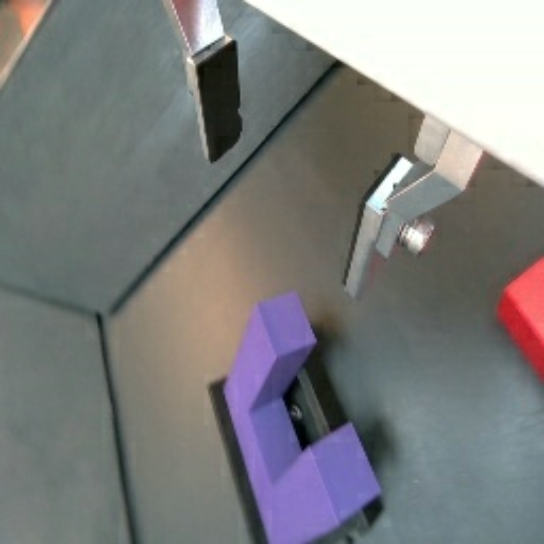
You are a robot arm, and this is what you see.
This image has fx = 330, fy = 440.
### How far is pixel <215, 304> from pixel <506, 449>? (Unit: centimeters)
roughly 24.8 cm

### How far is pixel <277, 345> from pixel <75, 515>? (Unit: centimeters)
roughly 27.2 cm

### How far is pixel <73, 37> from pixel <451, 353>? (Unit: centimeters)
roughly 40.1 cm

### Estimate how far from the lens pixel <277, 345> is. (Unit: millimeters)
Estimated at 194 mm.

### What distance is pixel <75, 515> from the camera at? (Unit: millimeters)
319 mm, roughly.

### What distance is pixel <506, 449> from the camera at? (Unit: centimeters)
20.5 cm.

